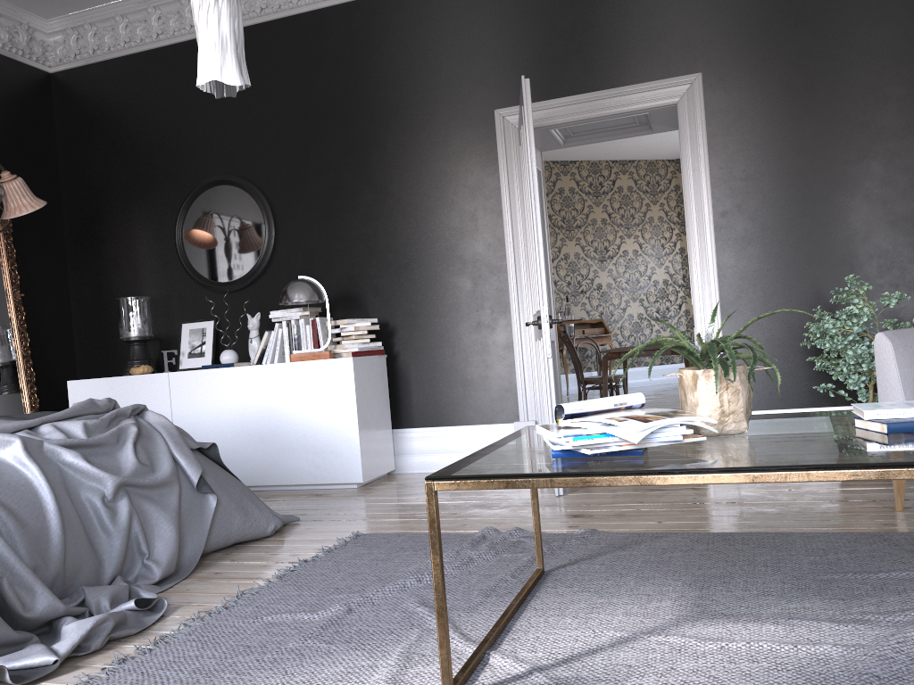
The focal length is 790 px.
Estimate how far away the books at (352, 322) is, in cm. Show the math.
Edges: (331, 323), (378, 321)
Real span ≈ 33.2 cm
Span in pixels = √((378 − 331)² + (323 − 321)²) = 47 px
Depth = focal length × real span ÷ span in pixels = 790 × 33.2 ÷ 47 = 558.0 cm
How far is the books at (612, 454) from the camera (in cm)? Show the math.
Edges: (551, 454), (643, 453)
Real span ≈ 24.4 cm
Span in pixels = √((643 − 551)² + (454 − 453)²) = 92 px
Depth = focal length × real span ÷ span in pixels = 790 × 24.4 ÷ 92 = 209.5 cm
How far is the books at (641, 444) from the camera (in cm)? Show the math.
Edges: (579, 451), (705, 436)
Real span ≈ 33.4 cm
Span in pixels = √((705 − 579)² + (451 − 436)²) = 127 px
Depth = focal length × real span ÷ span in pixels = 790 × 33.4 ÷ 127 = 207.8 cm
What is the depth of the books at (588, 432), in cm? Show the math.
Edges: (537, 431), (685, 431)
Real span ≈ 39.2 cm
Span in pixels = 685 − 537 = 148 px
Depth = focal length × real span ÷ span in pixels = 790 × 39.2 ÷ 148 = 209.2 cm
